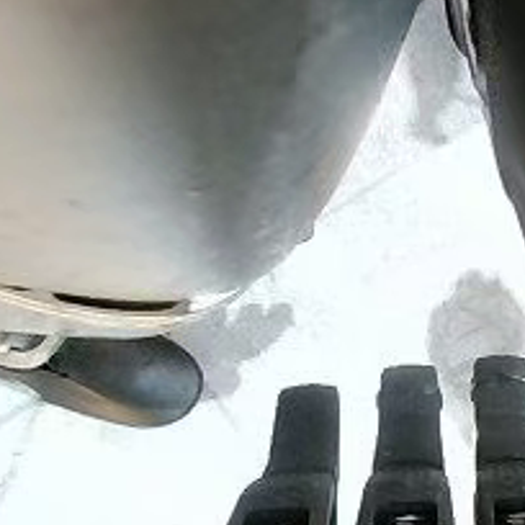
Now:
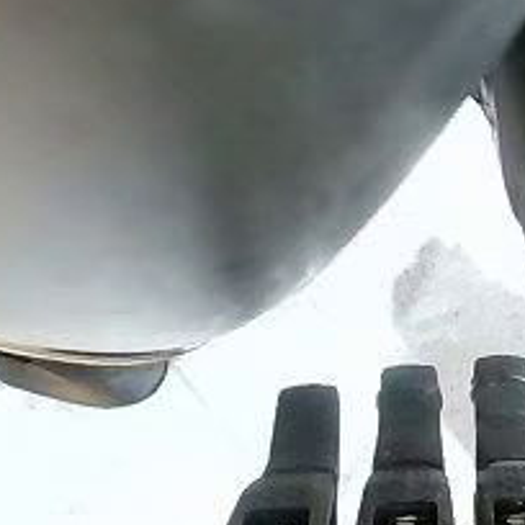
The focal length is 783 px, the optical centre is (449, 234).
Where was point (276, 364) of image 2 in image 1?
hidden
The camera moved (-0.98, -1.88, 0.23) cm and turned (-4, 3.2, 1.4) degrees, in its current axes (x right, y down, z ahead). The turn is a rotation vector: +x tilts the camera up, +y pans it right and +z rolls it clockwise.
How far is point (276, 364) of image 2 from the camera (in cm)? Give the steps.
In image 1: hidden, so can't triangulate
Depth ≈ 76.4 cm
